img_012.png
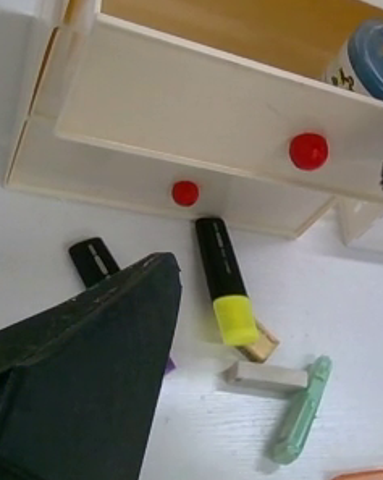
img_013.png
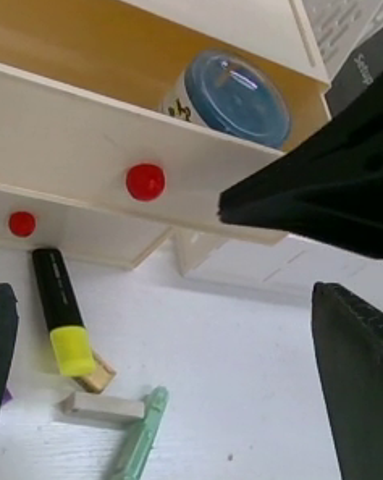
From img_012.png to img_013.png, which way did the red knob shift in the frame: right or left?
Left.
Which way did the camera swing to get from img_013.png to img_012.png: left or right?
Left.
